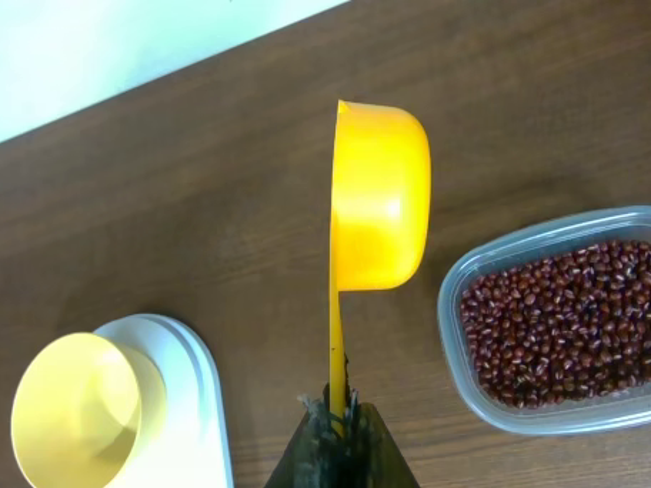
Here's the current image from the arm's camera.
1. If the pale yellow bowl at column 89, row 408 were pushed sideways toward the image's middle, would it go left or right?
right
2. To centre the pale yellow bowl at column 89, row 408 in the photo, should the pale yellow bowl at column 89, row 408 be slid right or left, as seen from the camera?
right
